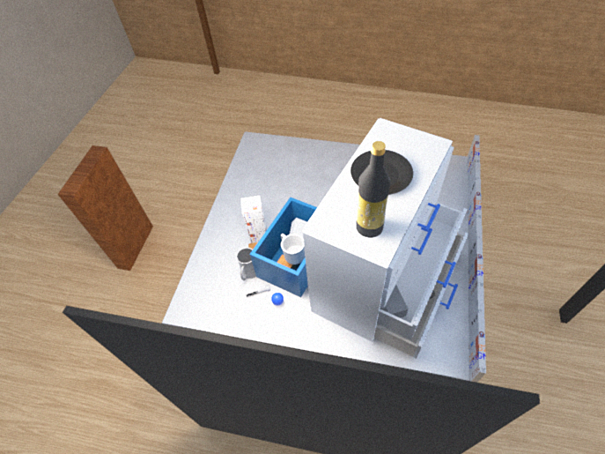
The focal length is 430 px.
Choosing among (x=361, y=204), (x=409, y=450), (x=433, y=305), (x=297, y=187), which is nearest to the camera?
(x=361, y=204)

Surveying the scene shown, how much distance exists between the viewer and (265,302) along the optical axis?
5.319 ft

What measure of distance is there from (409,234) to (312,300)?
0.486 meters

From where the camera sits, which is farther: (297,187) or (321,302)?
(297,187)

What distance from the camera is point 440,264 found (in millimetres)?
1385

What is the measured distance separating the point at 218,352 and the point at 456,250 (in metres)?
0.964

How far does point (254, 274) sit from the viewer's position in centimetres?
167.2

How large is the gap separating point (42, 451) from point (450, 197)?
7.748ft

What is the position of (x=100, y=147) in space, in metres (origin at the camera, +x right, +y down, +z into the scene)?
(-1.109, -0.435, 2.383)

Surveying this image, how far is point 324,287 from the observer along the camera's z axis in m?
1.370

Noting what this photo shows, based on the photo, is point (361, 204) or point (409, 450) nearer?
point (361, 204)

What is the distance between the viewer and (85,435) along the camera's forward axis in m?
2.218

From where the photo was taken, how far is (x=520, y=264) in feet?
8.676

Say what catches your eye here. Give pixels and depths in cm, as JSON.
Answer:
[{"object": "mug", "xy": [246, 267], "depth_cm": 161.7}, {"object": "box", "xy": [254, 218], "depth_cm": 164.1}, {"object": "bottle", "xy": [372, 194], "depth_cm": 100.3}]

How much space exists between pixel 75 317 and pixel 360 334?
0.897 m

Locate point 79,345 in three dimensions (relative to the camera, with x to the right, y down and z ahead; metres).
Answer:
(-1.294, 0.688, 2.511)

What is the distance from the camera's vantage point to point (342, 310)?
1434mm

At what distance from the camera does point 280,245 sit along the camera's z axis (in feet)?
5.770
